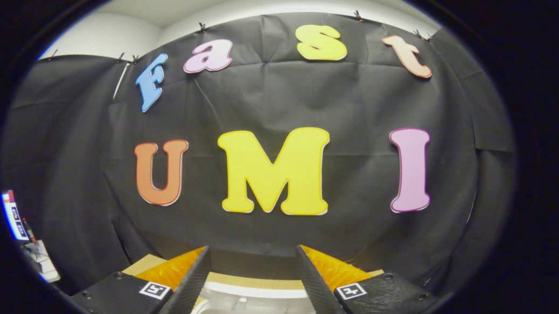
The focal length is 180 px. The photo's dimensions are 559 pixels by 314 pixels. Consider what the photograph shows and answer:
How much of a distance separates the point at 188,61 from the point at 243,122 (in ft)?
1.562

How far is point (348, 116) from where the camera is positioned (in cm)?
50.1

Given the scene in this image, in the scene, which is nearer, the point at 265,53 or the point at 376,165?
the point at 376,165

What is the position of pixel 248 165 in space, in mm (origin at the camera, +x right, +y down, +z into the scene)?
(-96, 31, 537)

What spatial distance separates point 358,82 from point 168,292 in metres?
0.670

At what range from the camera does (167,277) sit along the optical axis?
0.216 ft

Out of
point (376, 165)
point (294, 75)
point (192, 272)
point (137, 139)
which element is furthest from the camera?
point (137, 139)

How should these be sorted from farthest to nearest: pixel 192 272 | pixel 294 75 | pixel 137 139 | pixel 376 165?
pixel 137 139 > pixel 294 75 > pixel 376 165 > pixel 192 272

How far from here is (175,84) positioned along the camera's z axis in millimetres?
603

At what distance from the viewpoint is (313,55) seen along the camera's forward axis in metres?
0.516

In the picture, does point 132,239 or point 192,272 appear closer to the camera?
point 192,272

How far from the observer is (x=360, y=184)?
48.0 cm

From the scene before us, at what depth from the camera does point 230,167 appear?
21.48 inches

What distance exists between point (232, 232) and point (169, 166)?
0.386 meters

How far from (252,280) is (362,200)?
21.41 inches

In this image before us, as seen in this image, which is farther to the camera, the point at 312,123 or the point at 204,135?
the point at 204,135

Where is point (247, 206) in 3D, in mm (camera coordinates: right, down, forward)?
(-104, 185, 536)

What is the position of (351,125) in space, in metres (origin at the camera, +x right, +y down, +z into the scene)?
(0.225, -0.113, 0.497)

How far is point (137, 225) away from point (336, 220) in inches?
35.05

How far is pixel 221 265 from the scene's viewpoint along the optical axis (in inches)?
21.09

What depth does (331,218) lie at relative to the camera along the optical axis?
48.9 centimetres

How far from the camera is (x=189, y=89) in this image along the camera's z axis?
59.4cm

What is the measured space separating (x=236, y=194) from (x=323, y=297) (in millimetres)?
511
